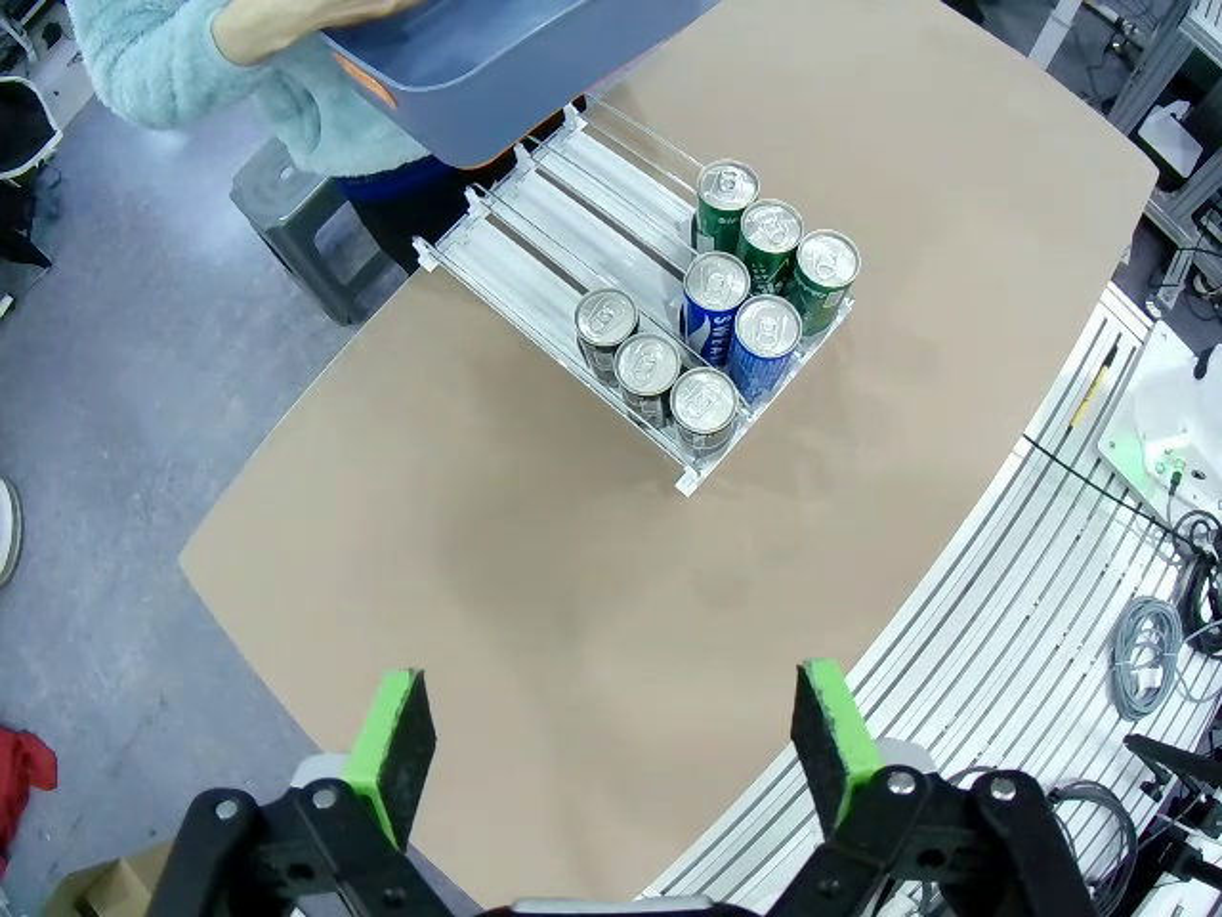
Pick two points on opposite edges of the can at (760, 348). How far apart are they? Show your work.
Real size: about 4.4 cm
Edge pixels: (736, 338), (789, 360)
Size in the image = sqrt((789 - 736)^2 + (360 - 338)^2) = 57 px
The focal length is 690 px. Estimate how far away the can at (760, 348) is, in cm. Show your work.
Distance = focal length * real size / size in the image = 690 * 4.4 / 57 = 53.3 cm
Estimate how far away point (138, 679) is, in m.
1.50
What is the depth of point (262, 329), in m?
1.70
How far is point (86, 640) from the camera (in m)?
1.53
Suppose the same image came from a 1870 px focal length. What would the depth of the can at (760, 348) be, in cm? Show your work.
Distance = focal length * real size / size in the image = 1870 * 4.4 / 57 = 144.4 cm
